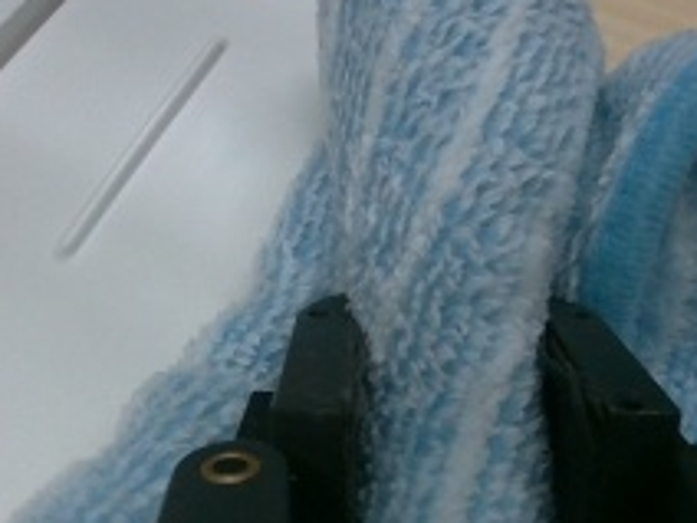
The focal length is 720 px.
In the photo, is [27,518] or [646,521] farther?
[27,518]

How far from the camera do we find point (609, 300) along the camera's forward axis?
0.289 feet

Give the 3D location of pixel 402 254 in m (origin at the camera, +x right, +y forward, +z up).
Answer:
(0.006, 0.084, 0.001)

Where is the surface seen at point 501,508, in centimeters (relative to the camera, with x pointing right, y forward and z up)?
(1.6, 7.2, -2.6)

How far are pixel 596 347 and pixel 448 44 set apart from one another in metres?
0.040

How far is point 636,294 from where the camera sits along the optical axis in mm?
87

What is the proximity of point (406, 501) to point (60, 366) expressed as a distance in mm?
79

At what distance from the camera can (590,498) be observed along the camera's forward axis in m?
0.067

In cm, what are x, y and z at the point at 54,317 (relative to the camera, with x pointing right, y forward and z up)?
(-5.4, 13.4, -1.0)

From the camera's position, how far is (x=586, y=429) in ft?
0.225

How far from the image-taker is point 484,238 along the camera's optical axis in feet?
0.268

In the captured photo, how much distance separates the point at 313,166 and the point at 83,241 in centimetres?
5.2

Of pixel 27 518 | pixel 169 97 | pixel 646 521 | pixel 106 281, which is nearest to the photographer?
pixel 646 521

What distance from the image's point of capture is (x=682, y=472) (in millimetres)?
63

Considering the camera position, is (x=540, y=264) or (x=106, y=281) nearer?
(x=540, y=264)

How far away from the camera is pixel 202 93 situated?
16.3 centimetres

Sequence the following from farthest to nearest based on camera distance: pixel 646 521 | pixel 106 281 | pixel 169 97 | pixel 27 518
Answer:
pixel 169 97
pixel 106 281
pixel 27 518
pixel 646 521

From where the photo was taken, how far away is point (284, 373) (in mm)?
74

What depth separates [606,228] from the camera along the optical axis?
86mm

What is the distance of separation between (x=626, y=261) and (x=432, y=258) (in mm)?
24

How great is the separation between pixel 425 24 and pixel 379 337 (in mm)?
39

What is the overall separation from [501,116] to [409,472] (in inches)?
1.66

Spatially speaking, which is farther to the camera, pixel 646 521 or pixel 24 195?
pixel 24 195
